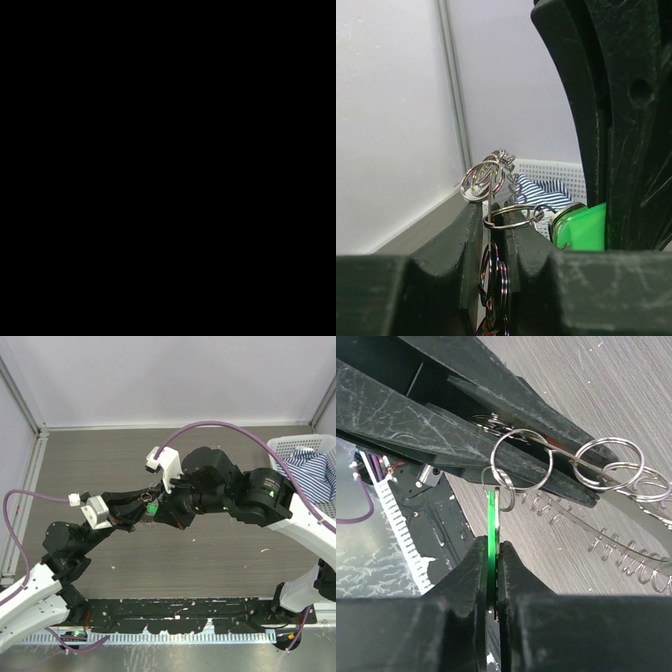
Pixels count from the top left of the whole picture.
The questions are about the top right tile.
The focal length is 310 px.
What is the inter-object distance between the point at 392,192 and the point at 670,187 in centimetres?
78.6

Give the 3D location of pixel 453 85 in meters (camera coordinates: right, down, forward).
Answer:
(-0.158, -0.256, 0.945)

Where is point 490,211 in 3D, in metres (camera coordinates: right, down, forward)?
(-0.006, 0.018, 0.127)

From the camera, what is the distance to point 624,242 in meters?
0.12

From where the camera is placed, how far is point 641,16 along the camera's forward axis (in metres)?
0.09

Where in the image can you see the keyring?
(513, 214)

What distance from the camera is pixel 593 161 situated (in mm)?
126

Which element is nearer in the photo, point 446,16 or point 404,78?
point 404,78

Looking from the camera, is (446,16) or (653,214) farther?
(446,16)

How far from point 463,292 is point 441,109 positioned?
90.8 cm

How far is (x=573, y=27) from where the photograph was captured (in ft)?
0.37

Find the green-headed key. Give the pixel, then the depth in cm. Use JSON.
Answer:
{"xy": [582, 229], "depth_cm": 11.6}

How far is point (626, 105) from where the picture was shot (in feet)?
0.35

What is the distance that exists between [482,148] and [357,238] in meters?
0.47

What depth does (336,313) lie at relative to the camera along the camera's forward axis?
29mm

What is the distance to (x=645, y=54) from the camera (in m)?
0.10

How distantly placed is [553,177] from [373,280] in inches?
33.92

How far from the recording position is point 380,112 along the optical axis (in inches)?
29.78
